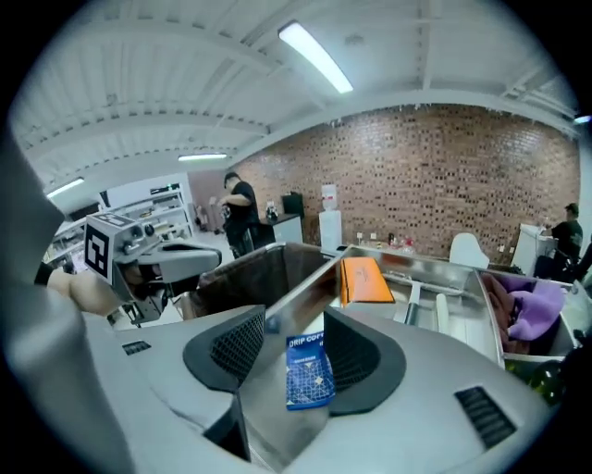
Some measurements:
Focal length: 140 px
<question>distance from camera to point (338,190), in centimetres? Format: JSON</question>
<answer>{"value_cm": 293.6}</answer>
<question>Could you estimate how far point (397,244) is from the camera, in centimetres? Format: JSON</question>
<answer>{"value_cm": 194.3}</answer>
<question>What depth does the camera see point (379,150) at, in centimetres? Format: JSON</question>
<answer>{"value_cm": 211.9}</answer>
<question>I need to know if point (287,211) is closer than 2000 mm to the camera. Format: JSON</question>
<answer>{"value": false}</answer>
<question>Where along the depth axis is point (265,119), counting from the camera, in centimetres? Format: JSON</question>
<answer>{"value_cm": 297.4}</answer>
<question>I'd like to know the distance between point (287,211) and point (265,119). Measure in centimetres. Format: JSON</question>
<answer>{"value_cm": 255.6}</answer>
